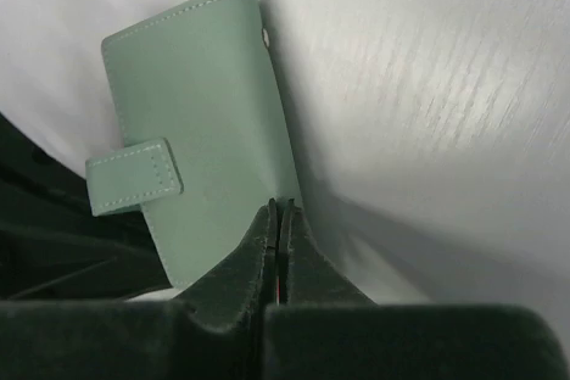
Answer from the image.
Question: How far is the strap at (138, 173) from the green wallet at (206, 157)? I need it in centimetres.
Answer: Approx. 3.1 cm.

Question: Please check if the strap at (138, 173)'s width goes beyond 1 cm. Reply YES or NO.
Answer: YES.

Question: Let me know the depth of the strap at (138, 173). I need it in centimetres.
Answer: Approx. 17.8 cm.

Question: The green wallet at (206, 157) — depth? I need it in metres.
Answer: Approx. 0.166 m.

